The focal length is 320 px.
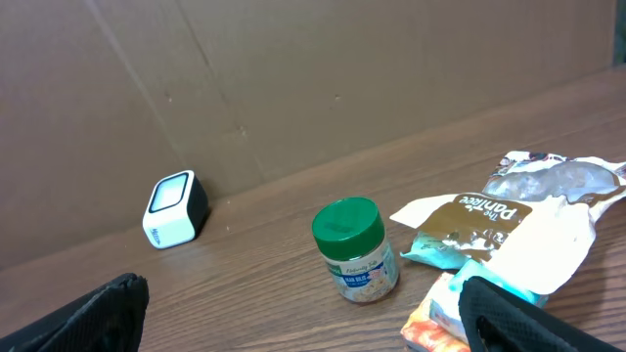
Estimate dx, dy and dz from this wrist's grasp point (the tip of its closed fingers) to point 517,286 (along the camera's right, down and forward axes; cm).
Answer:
(14.3, 4.1, 12.1)

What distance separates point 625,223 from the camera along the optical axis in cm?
28.1

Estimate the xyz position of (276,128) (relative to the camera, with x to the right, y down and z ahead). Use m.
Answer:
(-0.065, -0.089, 0.612)

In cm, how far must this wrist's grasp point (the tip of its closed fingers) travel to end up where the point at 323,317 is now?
24.3

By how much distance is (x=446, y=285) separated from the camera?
23.7 cm

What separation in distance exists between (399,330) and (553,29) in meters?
0.557

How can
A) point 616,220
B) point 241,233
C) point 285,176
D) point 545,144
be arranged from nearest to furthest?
point 616,220
point 545,144
point 241,233
point 285,176

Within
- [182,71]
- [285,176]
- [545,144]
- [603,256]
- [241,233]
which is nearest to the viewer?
[603,256]

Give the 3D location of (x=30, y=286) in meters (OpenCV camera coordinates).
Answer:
(-0.566, 0.228, 0.637)

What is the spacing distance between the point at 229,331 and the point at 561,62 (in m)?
0.669

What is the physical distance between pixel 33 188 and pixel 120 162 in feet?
0.753

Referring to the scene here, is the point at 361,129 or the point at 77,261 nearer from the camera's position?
the point at 361,129

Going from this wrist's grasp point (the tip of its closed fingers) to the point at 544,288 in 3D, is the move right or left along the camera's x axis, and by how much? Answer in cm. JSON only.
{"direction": "right", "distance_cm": 15.4}

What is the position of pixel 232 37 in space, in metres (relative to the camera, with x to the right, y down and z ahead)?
(-0.133, -0.234, 0.539)

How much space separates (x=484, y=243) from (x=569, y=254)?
0.052 metres

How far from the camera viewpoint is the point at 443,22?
0.521 metres

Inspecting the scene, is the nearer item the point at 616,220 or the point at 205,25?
the point at 616,220

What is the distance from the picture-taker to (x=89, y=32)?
54.2 cm

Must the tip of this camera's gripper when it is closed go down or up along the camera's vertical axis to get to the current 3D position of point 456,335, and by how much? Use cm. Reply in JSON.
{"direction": "down", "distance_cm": 7.8}

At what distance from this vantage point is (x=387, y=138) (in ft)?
2.014

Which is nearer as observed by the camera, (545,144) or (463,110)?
(545,144)

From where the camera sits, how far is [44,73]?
57.9 cm

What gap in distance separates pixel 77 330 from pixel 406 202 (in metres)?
0.400

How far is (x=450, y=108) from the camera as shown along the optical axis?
0.584 meters

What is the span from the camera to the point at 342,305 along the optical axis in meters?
0.316

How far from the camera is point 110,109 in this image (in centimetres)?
60.5

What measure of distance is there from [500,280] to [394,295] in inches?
4.13
